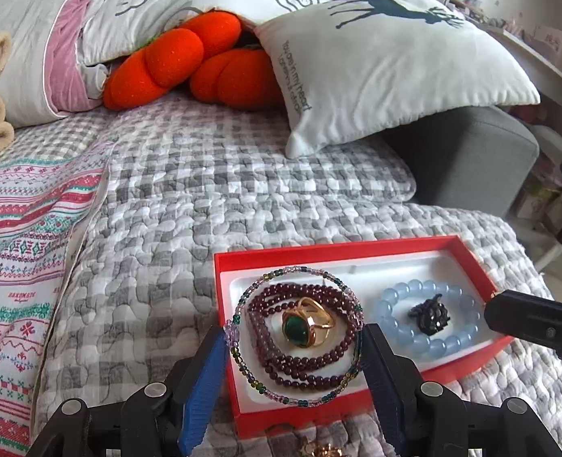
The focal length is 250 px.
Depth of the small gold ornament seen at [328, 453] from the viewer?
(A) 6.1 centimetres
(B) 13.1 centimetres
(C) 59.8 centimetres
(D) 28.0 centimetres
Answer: (B) 13.1 centimetres
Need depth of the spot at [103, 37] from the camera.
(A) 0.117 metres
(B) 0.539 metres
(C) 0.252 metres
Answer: (B) 0.539 metres
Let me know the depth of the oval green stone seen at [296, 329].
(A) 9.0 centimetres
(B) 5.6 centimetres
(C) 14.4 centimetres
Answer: (C) 14.4 centimetres
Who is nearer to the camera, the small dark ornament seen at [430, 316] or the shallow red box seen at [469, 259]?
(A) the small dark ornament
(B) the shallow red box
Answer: (A) the small dark ornament
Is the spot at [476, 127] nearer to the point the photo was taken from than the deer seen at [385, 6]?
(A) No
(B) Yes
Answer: (B) Yes
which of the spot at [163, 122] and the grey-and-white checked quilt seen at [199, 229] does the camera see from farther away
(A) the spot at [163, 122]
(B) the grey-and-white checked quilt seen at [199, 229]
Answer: (A) the spot at [163, 122]
